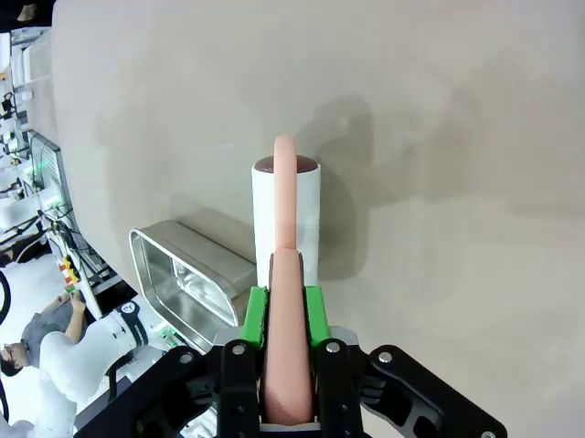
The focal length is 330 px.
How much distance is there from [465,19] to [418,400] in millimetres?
179

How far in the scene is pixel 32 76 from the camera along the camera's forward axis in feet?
4.201

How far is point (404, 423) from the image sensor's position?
0.092 m

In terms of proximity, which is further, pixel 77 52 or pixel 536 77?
pixel 77 52

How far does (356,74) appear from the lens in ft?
0.620

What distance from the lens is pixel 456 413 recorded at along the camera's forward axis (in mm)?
75

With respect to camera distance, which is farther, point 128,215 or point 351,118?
point 128,215

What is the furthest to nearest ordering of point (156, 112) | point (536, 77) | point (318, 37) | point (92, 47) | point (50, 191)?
point (50, 191)
point (92, 47)
point (156, 112)
point (318, 37)
point (536, 77)

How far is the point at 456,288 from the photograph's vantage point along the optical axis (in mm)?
199

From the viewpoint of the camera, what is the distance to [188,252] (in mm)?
315

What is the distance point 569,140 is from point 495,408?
21.0 cm

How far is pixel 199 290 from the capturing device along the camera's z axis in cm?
41.9

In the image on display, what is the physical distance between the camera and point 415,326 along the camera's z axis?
23.0 centimetres

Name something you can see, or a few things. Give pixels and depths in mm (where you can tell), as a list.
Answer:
- pan (184, 275)
- white roller (308, 220): 192 mm
- table (457, 137): 166 mm

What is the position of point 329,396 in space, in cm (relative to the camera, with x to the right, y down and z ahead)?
(1.0, 4.9, 8.7)

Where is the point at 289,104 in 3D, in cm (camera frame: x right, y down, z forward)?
(-0.3, -8.7, 22.8)

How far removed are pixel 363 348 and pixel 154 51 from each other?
0.365 meters

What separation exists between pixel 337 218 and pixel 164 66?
0.240 meters
